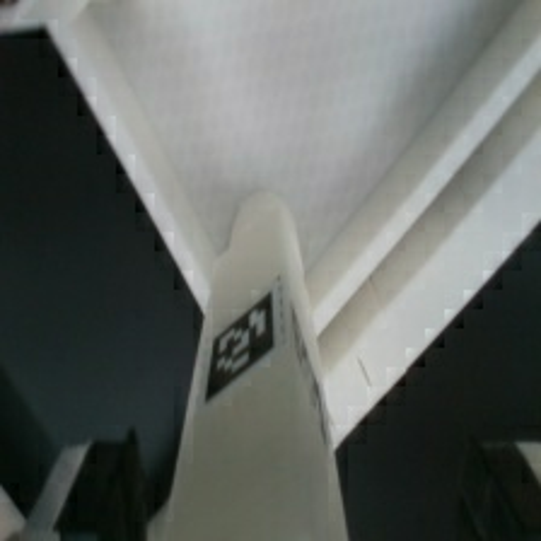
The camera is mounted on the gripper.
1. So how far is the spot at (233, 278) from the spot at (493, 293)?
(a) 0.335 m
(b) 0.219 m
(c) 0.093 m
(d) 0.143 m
d
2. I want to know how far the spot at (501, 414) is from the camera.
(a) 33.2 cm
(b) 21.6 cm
b
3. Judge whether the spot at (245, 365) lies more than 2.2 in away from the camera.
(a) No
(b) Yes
b
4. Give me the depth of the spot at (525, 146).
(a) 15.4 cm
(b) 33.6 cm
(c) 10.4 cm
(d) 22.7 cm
a
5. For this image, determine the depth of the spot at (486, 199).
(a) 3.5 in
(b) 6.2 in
b
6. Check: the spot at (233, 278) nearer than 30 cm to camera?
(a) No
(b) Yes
b
